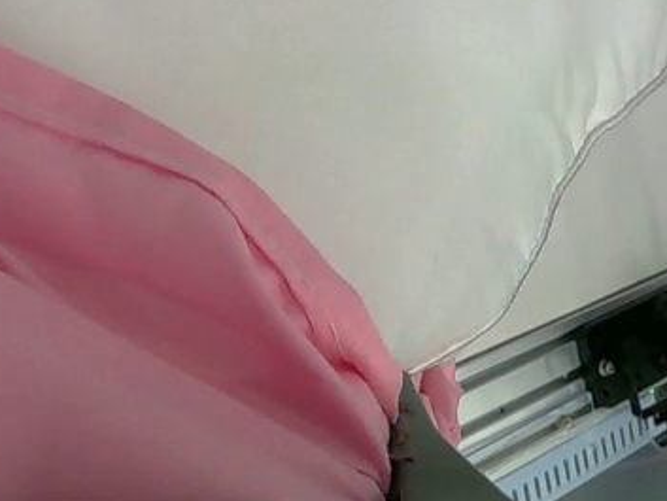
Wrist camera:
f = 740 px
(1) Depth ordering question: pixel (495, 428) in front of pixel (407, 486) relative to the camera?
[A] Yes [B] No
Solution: B
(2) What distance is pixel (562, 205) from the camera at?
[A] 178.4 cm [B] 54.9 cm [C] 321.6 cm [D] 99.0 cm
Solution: B
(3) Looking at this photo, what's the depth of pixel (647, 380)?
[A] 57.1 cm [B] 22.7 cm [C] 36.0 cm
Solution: A
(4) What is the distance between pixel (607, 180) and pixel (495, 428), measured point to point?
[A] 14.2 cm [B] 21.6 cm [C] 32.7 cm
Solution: B
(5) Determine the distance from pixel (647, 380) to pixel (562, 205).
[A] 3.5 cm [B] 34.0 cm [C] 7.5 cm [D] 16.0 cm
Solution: D
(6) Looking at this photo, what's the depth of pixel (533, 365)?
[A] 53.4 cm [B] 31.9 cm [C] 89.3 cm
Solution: A
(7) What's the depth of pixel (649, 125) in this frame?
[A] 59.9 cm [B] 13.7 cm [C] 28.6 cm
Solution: A
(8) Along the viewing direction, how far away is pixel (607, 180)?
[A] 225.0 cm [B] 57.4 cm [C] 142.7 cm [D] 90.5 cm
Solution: B
